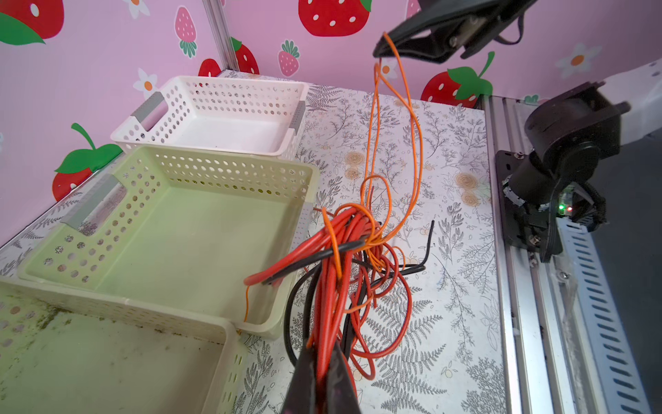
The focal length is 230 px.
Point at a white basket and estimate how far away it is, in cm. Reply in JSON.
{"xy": [217, 114], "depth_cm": 53.8}
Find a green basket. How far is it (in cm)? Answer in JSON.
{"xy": [191, 217], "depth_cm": 38.0}
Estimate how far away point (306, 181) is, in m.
0.34
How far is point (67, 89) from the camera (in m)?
0.41
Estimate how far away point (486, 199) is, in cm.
39.0
